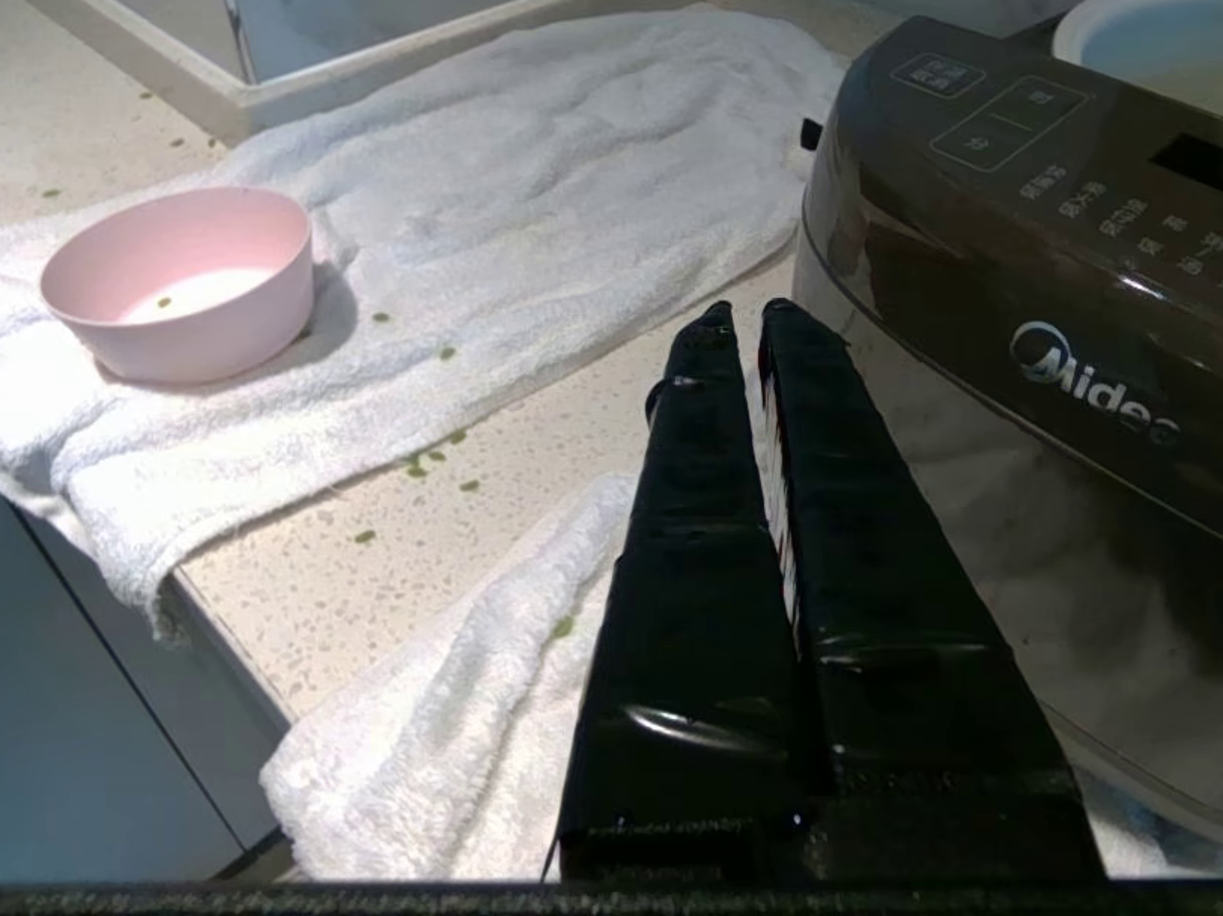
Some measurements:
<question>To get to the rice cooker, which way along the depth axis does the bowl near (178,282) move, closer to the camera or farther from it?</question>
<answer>closer</answer>
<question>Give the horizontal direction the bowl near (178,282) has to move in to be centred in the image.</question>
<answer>right</answer>
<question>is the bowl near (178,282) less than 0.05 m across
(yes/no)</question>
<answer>no</answer>
